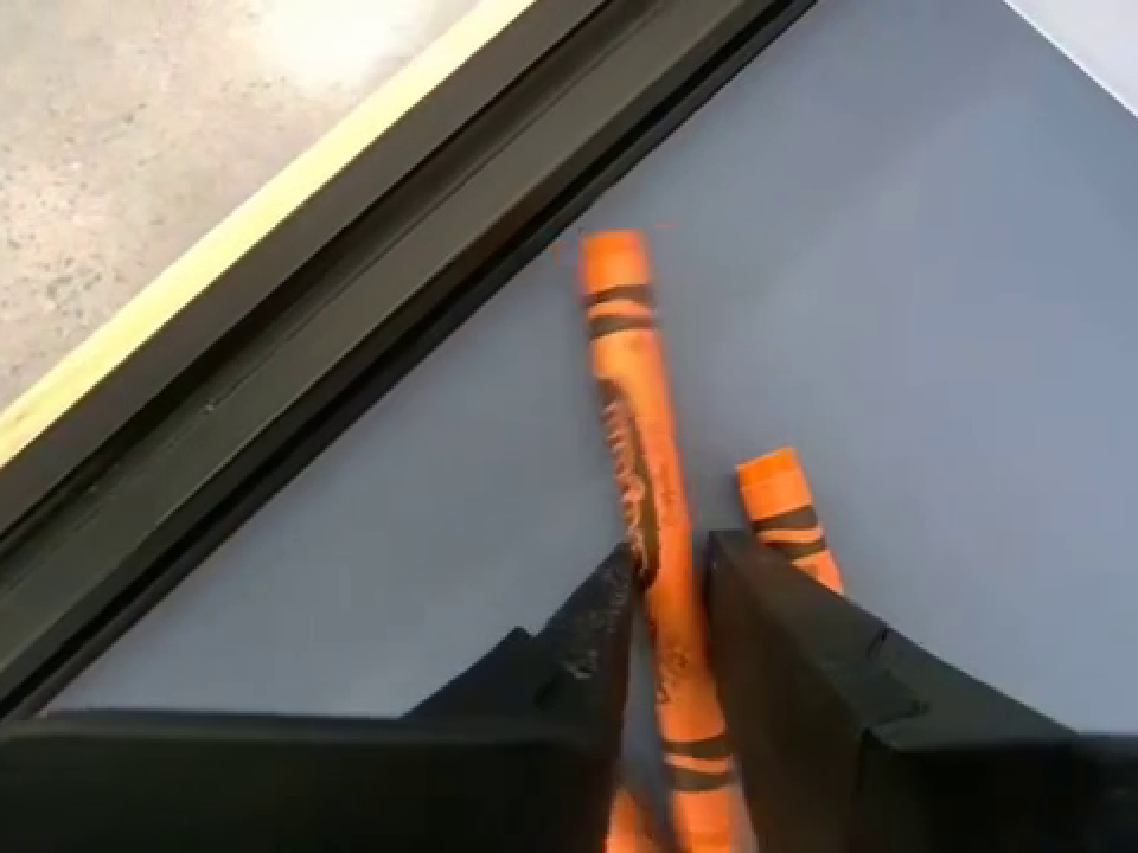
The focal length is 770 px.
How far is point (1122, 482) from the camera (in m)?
0.098
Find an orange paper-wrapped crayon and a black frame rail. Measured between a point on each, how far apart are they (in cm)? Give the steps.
Orange paper-wrapped crayon: pixel (617, 280), depth ≈ 9.6 cm
Black frame rail: pixel (81, 534), depth ≈ 9.2 cm
Gap in the image plane ≈ 7.2 cm
Depth gap = 9.6 − 9.2 = 0.4 cm
Distance = √(gap in the image plane² + depth gap²) = √(7.2² + 0.4²) = 7.2 cm
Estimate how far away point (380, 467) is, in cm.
9.9
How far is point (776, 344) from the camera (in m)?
0.100
